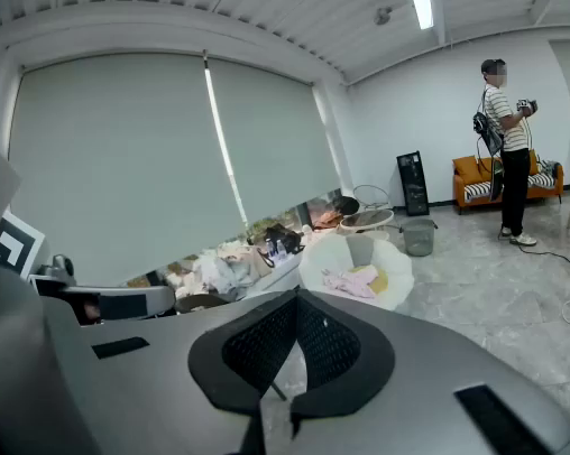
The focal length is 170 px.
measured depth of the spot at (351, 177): 2.38 m
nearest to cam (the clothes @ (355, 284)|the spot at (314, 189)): The clothes @ (355, 284)
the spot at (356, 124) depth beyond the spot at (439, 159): 0.61 m
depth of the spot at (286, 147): 1.80 m
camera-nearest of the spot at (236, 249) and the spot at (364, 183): The spot at (236, 249)
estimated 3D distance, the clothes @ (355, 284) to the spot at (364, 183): 2.21 m
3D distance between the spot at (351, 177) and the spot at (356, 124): 1.23 m
